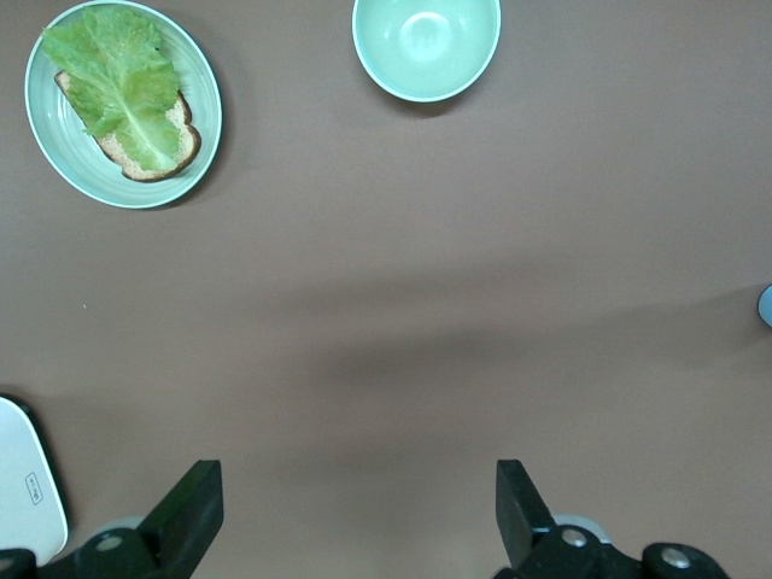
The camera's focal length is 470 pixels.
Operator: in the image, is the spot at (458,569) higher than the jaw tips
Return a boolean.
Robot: False
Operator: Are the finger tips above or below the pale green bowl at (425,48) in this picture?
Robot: Below
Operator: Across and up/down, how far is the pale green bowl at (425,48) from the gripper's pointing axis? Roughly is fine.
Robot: 0.05 m right and 0.28 m up
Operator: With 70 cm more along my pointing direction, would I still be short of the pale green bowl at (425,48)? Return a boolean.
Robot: False
